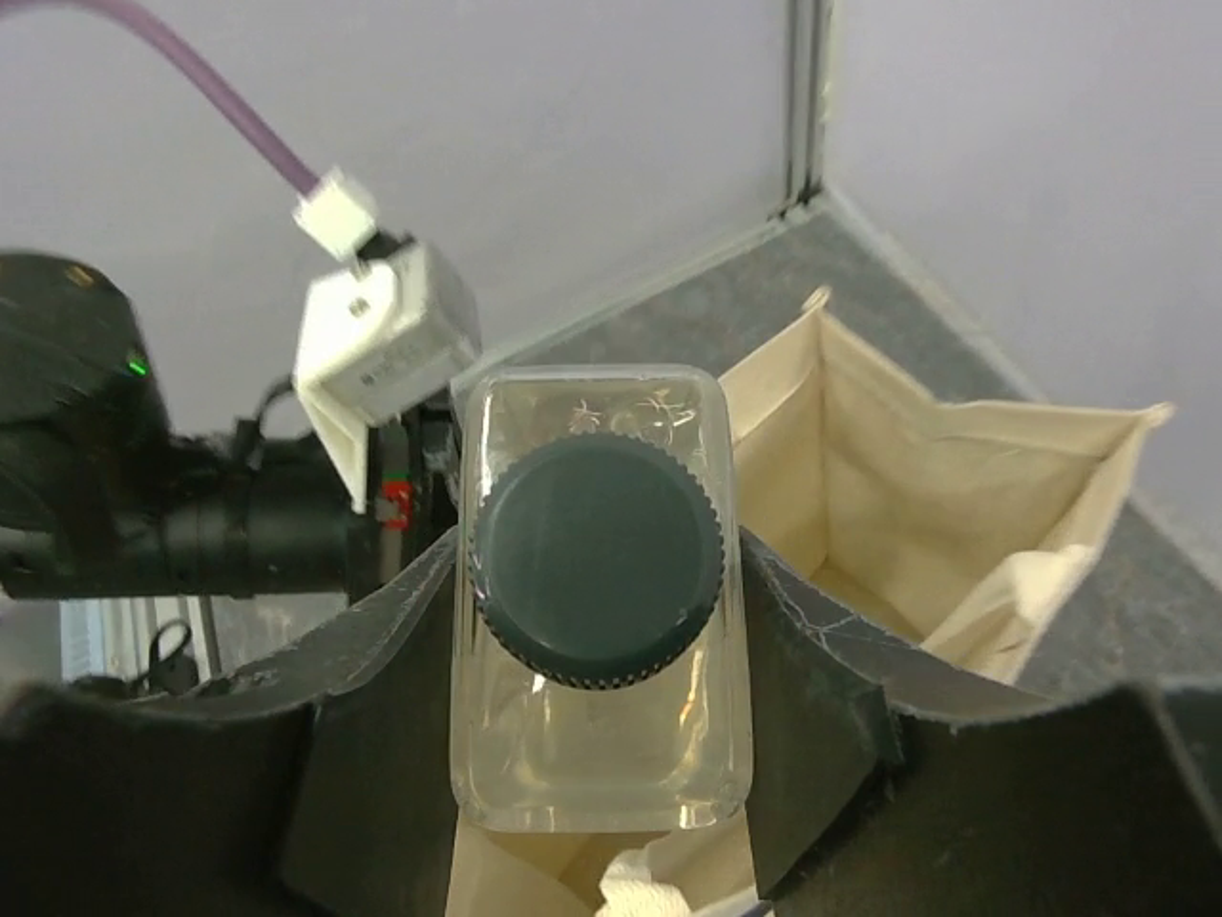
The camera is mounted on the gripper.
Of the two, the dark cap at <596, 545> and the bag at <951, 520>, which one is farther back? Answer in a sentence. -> Seen from the camera, of the dark cap at <596, 545> and the bag at <951, 520> the further one is the bag.
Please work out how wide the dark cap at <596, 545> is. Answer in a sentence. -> The true width of the dark cap at <596, 545> is 33 millimeters.
